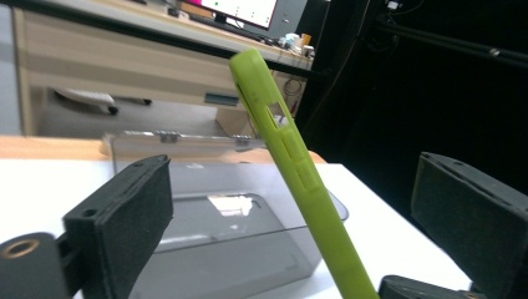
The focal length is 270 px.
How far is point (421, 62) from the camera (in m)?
1.250
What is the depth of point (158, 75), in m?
1.385
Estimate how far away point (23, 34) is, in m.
1.063
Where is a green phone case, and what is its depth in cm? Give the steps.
Pixel: (259, 92)
Edge pixels: (288, 185), (317, 171)
Size in pixels = sqrt((317 - 288)^2 + (185 - 171)^2) = 32 px
Actual size: about 1.4 cm
Distance from the camera = focal length * actual size / size in pixels = 270 * 1.4 / 32 = 11.8 cm
